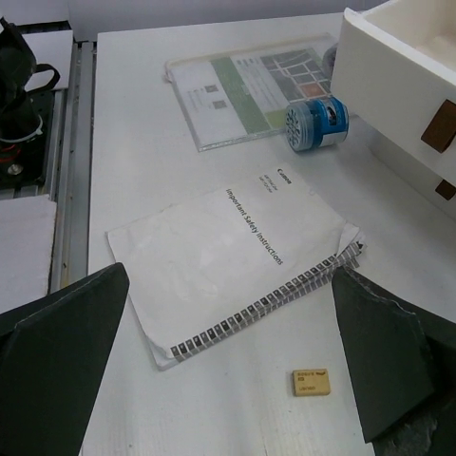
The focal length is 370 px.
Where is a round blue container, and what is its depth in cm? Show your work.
Pixel: (315, 123)
Edge pixels: (286, 128), (348, 119)
Apparent span = √((348 - 286)² + (128 - 119)²) = 63 px
Real span ≈ 8.6 cm
Distance = focal length · real span / apparent span = 370 · 8.6 / 63 = 50.5 cm
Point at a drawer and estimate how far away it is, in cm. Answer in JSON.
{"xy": [410, 56], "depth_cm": 27.8}
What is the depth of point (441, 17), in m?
0.38
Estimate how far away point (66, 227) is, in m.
0.47
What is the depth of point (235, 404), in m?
0.34
